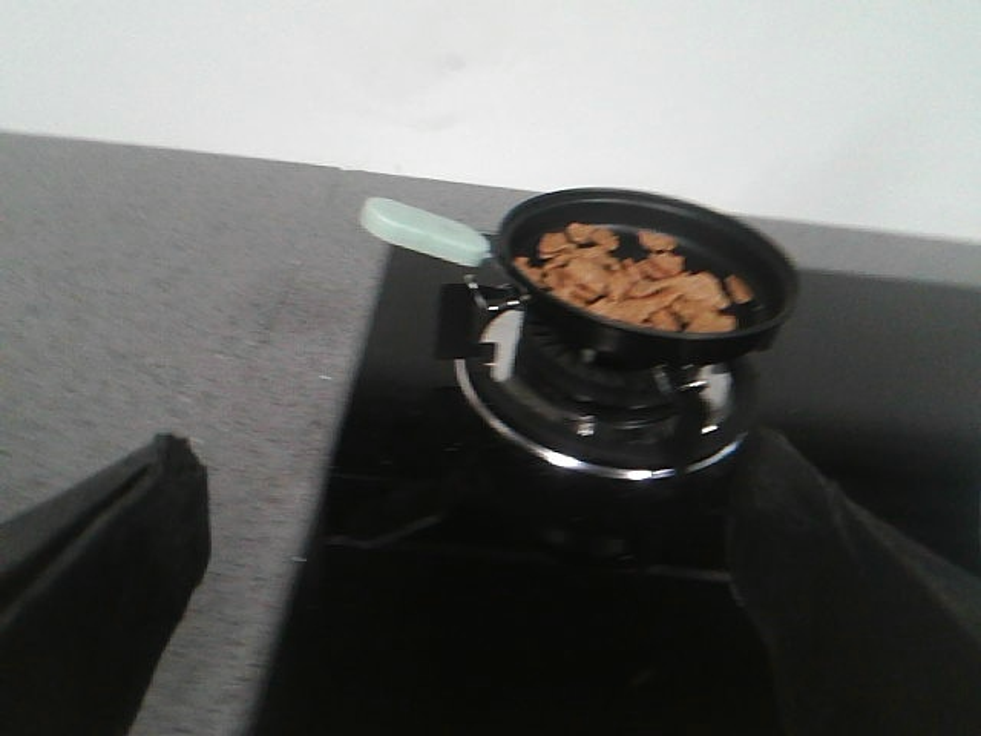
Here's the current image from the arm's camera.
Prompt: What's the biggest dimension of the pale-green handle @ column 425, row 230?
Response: 6.4 centimetres

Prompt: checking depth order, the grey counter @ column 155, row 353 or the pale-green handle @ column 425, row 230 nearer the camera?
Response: the pale-green handle

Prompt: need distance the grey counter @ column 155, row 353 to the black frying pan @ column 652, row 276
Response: 28.6 centimetres

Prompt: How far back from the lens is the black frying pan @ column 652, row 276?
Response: 42.1 centimetres

